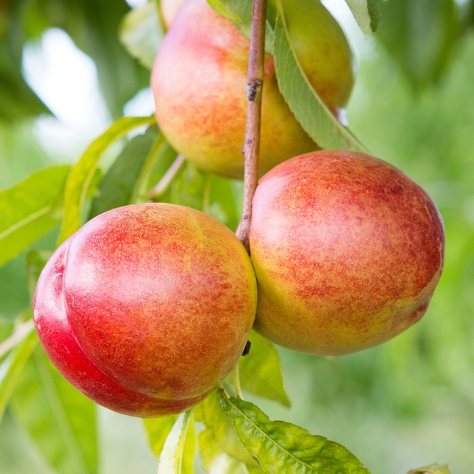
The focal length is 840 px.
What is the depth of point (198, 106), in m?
0.283
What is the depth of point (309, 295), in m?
0.238
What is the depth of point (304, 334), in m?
0.247
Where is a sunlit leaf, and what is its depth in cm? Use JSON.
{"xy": [89, 170], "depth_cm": 31.9}
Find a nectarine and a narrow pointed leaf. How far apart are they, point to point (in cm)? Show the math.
Nectarine: pixel (147, 307), depth ≈ 22.3 cm
Narrow pointed leaf: pixel (307, 97), depth ≈ 27.7 cm
Gap in the image plane ≈ 8.0 cm
Depth gap = 27.7 - 22.3 = 5.4 cm
Straight-line distance = sqrt(gap in the image plane^2 + depth gap^2) = sqrt(8.0^2 + 5.4^2) = 9.7 cm
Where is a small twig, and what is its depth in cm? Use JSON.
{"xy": [166, 178], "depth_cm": 34.1}
